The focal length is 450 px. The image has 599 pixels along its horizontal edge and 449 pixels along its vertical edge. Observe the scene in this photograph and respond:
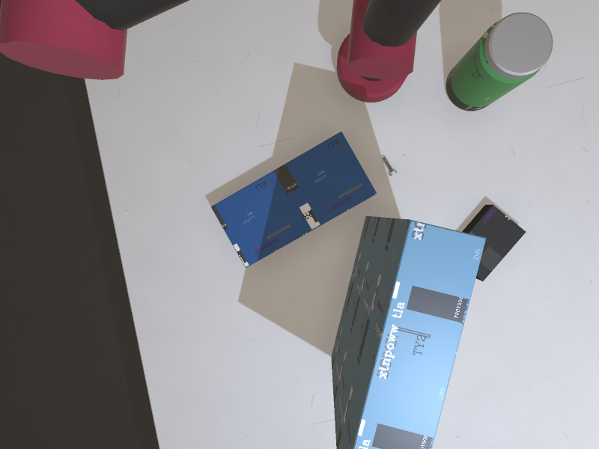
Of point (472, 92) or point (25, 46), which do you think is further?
point (472, 92)

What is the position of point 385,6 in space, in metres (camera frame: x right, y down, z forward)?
(0.073, -0.185, 0.384)

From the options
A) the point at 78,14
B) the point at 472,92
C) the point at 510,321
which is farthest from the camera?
the point at 510,321

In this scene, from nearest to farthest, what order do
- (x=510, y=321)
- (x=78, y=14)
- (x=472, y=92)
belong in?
1. (x=78, y=14)
2. (x=472, y=92)
3. (x=510, y=321)

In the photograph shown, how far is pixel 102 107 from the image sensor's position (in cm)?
62.1

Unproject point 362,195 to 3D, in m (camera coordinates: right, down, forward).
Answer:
(0.080, -0.036, 0.568)

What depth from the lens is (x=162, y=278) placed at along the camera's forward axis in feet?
2.043

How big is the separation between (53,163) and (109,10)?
114.6 centimetres

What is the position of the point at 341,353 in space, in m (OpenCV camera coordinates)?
(0.047, 0.143, 0.500)

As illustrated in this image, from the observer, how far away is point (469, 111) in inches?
23.20

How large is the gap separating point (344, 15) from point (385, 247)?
0.373 m

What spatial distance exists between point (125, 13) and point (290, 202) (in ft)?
1.107

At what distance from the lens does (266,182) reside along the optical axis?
1.884ft

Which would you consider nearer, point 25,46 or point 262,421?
point 25,46

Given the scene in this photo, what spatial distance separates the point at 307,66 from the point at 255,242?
246 millimetres

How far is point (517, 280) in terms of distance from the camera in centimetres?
59.8

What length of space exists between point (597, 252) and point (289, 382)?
44.4 centimetres

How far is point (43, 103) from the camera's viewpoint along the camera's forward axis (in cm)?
124.7

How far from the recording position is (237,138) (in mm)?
612

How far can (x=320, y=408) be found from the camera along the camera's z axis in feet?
2.023

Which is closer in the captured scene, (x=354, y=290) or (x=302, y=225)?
(x=354, y=290)

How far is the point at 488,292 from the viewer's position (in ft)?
1.971

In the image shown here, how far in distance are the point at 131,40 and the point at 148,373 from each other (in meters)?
0.458
